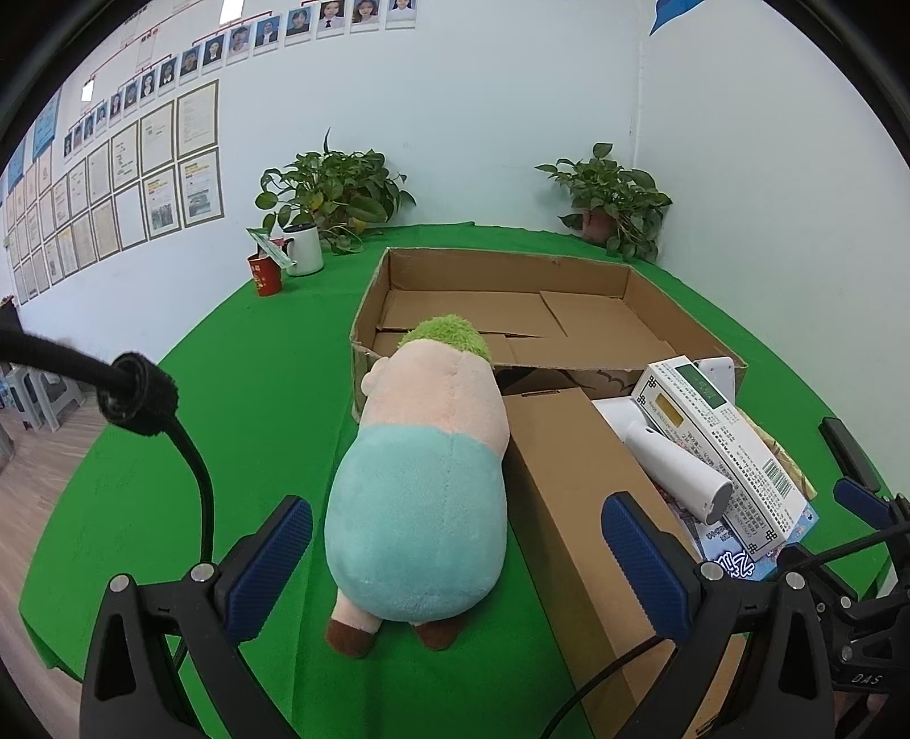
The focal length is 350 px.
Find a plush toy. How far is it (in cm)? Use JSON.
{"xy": [424, 483], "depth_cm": 15.2}
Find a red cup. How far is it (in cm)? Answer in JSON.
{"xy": [267, 278], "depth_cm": 62.6}
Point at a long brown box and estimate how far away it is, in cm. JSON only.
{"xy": [574, 489], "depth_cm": 19.9}
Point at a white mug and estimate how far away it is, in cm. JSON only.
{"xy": [304, 250], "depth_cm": 69.9}
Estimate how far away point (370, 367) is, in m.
0.279
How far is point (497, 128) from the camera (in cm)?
97.6
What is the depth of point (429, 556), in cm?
13.4
